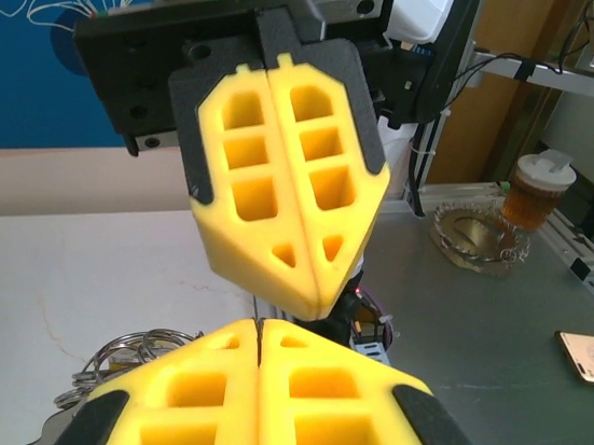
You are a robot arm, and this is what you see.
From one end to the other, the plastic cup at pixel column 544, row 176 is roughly 15 cm.
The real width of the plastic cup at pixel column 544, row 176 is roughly 9 cm.
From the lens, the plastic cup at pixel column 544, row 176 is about 73 cm away.
